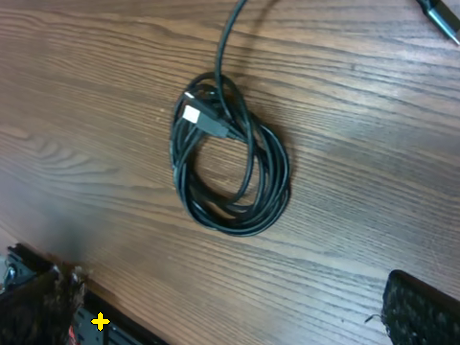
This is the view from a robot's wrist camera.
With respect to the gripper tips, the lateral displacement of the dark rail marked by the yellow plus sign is 0.18 m left.
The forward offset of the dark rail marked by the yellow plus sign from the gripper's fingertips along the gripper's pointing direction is 0.22 m.
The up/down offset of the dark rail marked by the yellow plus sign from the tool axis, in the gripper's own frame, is 0.28 m down.
